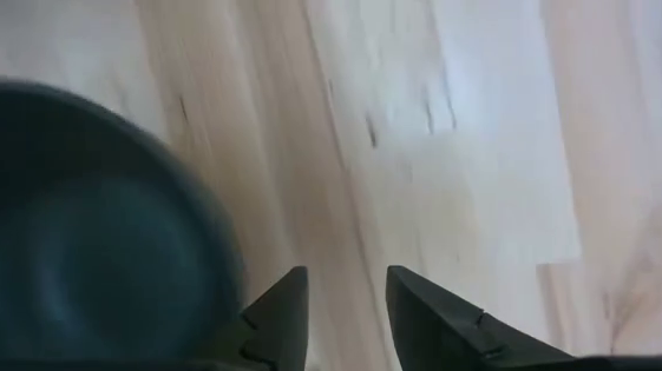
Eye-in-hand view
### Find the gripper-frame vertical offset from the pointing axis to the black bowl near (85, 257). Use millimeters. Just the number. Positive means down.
31

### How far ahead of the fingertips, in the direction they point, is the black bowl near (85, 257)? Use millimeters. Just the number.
73

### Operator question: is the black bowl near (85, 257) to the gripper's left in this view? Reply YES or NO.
YES.

